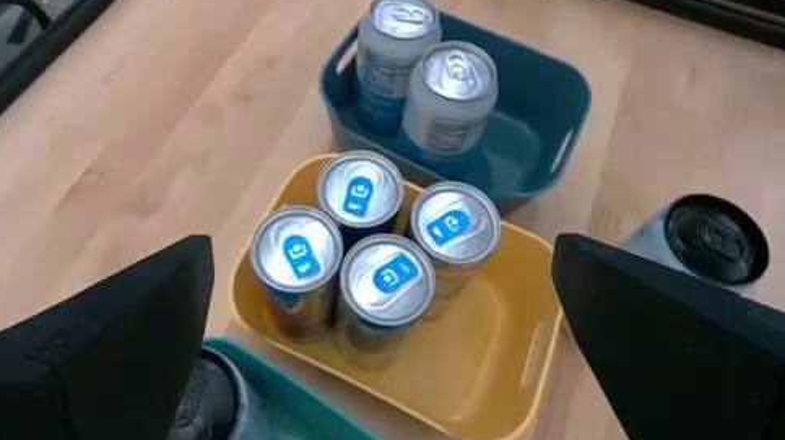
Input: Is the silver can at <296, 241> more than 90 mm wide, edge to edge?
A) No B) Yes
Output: A
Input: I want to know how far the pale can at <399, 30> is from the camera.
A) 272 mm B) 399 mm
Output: B
